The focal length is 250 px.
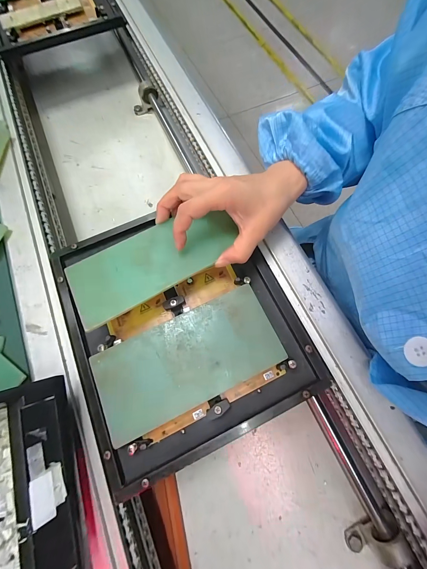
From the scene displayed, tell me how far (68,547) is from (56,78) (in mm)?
790

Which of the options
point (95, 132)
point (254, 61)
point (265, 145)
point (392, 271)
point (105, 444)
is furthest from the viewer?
point (254, 61)

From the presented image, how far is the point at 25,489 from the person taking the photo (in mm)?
201

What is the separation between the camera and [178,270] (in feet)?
0.890

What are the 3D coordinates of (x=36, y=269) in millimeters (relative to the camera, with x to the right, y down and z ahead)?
(-213, -22, 308)

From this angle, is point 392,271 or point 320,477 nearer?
point 392,271

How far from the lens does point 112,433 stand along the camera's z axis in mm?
258

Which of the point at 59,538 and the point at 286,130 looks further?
the point at 286,130

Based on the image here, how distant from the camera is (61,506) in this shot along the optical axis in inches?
8.40

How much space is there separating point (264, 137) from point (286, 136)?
35mm

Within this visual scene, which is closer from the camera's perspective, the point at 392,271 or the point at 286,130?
the point at 392,271

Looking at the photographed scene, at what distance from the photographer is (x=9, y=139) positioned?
1.168 feet

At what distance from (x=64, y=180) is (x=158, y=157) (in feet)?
0.595

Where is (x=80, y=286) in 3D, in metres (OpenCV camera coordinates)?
(-0.138, -0.001, 0.266)

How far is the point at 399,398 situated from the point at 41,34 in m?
0.741

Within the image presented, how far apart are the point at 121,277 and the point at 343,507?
38.9cm

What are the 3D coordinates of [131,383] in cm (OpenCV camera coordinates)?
(-8.3, 9.7, 26.5)

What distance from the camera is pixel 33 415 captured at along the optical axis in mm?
220

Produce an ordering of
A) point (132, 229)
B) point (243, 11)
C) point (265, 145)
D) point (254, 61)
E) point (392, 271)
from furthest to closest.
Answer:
point (243, 11) → point (254, 61) → point (132, 229) → point (265, 145) → point (392, 271)

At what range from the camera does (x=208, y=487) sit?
346mm

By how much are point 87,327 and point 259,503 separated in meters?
0.309

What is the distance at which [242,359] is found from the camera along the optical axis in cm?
27.1

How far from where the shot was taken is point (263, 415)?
263mm
